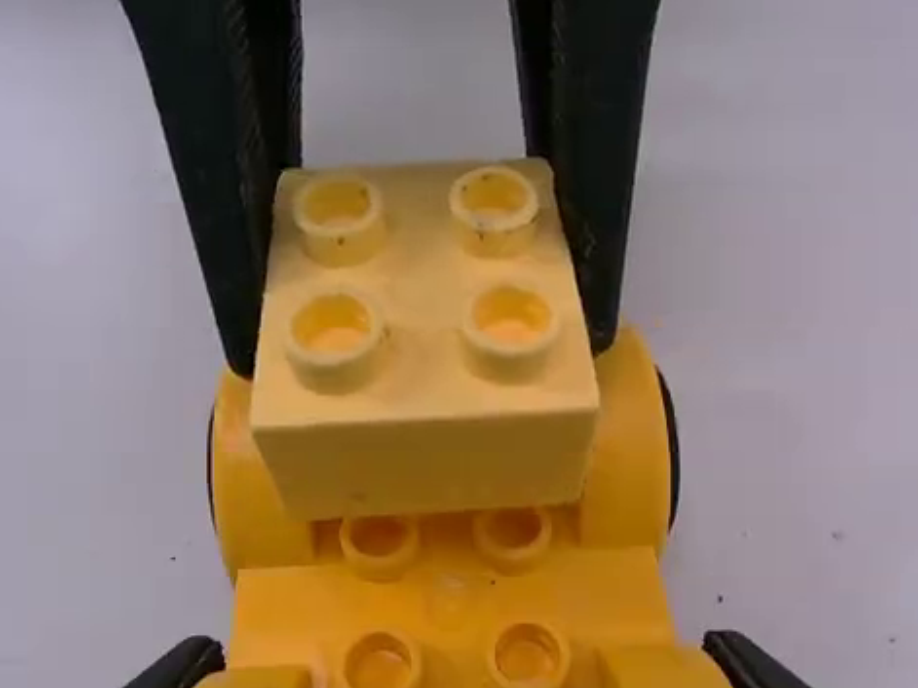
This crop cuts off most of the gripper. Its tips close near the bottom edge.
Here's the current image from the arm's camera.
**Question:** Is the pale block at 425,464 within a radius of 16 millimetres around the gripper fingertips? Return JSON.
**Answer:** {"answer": false}

